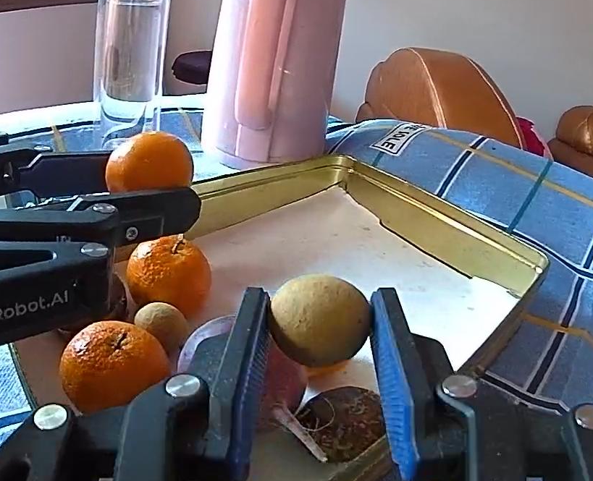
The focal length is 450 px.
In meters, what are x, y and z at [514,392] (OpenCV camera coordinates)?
(0.123, 0.091, 0.223)

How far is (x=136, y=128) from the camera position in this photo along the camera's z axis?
0.369 metres

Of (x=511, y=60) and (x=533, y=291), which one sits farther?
(x=511, y=60)

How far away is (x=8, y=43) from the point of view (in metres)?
1.168

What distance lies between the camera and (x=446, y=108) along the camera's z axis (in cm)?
120.3

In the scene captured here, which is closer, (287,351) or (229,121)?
(287,351)

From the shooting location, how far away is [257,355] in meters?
0.100

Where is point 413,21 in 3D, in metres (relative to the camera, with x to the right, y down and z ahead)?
(0.644, -1.194, 2.169)

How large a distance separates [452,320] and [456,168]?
7.69 inches

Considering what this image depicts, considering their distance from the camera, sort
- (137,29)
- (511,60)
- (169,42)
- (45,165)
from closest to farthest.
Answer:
1. (45,165)
2. (137,29)
3. (511,60)
4. (169,42)

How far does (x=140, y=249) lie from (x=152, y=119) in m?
0.190

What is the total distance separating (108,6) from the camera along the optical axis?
311mm

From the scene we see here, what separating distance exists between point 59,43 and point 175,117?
4.263ft

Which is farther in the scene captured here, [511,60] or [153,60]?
[511,60]

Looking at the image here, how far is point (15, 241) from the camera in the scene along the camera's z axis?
10.0 cm

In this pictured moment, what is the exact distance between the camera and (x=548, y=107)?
2.284 meters

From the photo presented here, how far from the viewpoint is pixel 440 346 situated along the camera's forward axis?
96 millimetres

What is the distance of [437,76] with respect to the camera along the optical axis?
50.01 inches

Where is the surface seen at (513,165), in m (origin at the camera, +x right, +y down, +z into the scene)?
(0.215, -0.070, 0.400)

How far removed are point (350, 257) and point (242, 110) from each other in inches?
6.09

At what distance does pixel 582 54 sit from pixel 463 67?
1.497m

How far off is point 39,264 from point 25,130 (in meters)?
0.377

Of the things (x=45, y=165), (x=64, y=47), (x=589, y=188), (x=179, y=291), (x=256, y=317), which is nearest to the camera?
(x=256, y=317)
